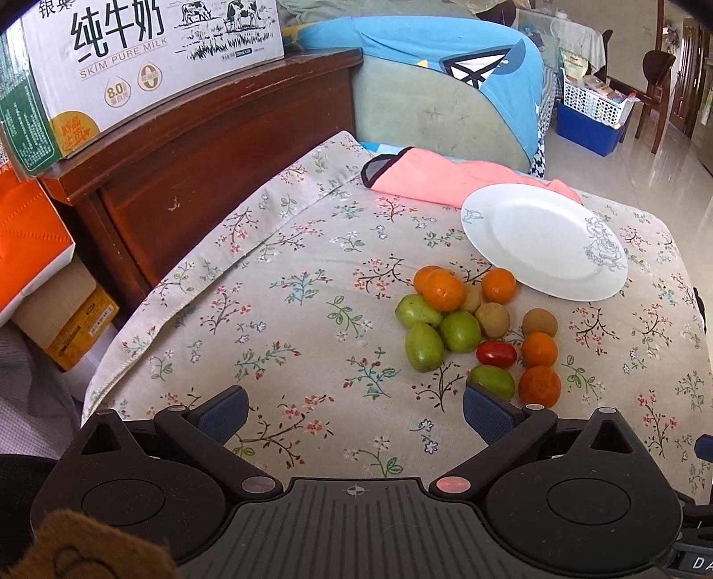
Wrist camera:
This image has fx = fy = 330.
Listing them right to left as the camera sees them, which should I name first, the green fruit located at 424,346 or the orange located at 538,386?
The orange.
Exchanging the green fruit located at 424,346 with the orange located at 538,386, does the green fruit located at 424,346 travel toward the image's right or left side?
Right.
